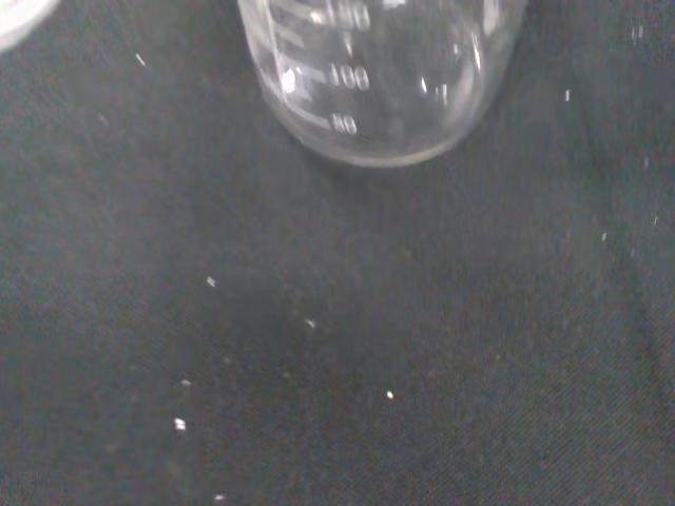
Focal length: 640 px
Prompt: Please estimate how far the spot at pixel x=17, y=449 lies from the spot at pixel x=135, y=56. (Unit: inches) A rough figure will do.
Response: about 4 in

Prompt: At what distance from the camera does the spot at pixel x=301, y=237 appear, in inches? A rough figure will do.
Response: about 6 in

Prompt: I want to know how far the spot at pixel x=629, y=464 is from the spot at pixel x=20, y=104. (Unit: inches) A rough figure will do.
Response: about 7 in

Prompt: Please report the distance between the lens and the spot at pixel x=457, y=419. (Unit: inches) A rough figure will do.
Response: about 6 in

